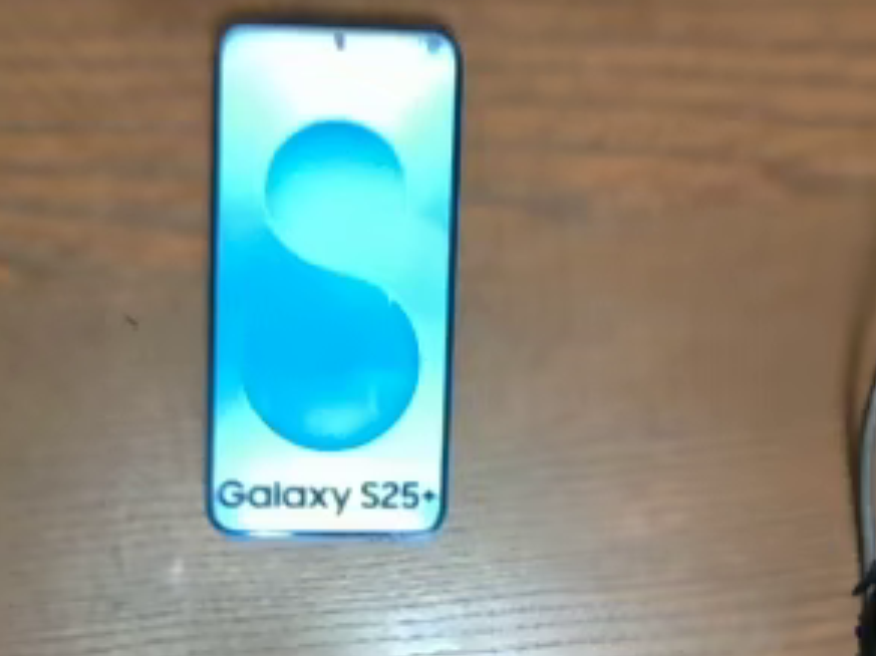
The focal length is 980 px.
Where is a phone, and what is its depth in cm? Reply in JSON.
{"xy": [338, 94], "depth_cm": 29.5}
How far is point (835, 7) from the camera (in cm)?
31.9
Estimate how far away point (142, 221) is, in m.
0.301
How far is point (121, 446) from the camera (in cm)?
30.5
